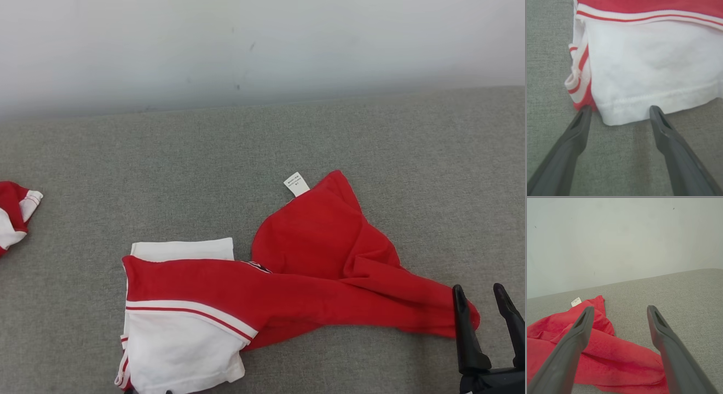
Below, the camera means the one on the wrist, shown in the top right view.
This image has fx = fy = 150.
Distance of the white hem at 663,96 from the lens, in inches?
4.8 in
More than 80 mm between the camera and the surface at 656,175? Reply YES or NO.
YES
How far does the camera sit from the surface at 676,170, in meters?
0.071 m
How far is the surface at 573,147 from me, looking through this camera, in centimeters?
7.4 cm
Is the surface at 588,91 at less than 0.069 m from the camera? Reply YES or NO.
NO
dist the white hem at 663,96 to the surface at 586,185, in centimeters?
8.9 cm
